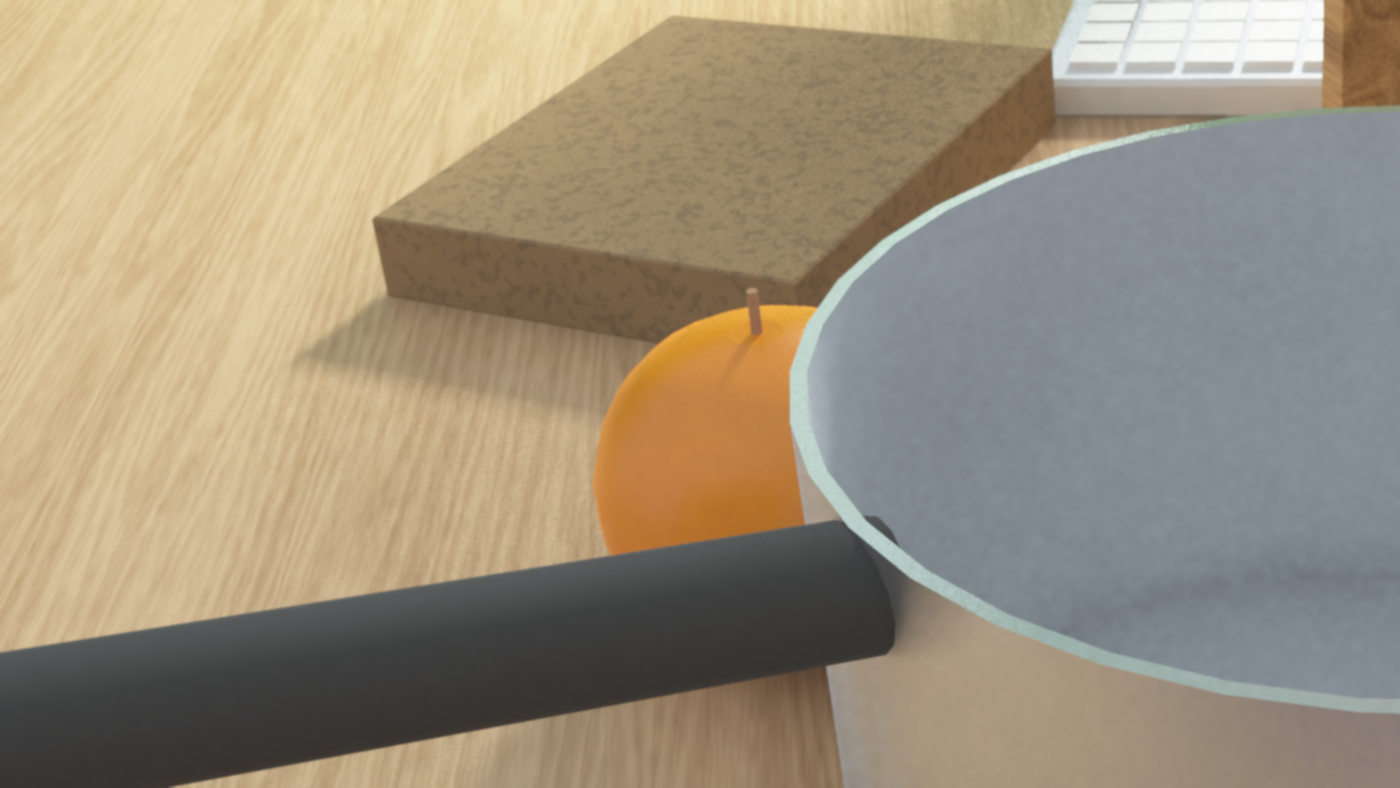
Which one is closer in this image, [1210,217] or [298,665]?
[298,665]

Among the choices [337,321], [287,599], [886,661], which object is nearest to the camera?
[886,661]

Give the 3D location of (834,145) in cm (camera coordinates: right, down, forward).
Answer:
(4.1, -7.6, 69.7)

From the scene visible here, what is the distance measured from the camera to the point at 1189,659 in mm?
490

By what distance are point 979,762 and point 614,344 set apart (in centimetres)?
33.5

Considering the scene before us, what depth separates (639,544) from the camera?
0.49 m

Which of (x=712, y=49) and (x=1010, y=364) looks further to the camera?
(x=712, y=49)

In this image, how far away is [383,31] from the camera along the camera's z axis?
3.036 ft

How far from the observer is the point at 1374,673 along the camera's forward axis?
0.48 metres

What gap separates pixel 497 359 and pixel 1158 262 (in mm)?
244

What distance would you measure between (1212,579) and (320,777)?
0.20 meters

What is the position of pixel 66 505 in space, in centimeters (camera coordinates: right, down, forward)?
(-17.2, 3.0, 61.7)

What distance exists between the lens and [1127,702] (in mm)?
310

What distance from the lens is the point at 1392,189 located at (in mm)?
464

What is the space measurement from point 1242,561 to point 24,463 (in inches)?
13.33

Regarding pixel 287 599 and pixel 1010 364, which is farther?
pixel 287 599

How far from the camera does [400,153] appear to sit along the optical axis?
808mm

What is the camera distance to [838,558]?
0.34 metres

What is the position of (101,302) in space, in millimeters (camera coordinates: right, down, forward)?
(-192, -29, 729)

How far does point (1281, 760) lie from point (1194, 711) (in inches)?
0.51

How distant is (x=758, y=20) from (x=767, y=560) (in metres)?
0.57

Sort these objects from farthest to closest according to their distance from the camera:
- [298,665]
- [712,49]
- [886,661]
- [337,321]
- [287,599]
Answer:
[712,49]
[337,321]
[287,599]
[886,661]
[298,665]

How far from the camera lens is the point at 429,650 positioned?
0.32 metres
